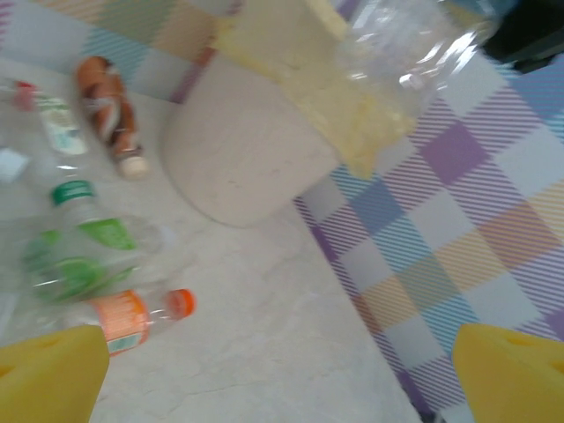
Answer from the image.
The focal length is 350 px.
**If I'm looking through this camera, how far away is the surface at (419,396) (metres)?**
0.680 metres

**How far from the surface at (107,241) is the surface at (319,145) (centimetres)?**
25.5 centimetres

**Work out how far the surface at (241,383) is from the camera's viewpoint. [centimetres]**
39.5 centimetres

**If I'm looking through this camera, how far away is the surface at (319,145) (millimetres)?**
421 millimetres

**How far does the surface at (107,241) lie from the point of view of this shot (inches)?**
12.4 inches

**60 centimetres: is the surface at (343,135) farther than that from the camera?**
no

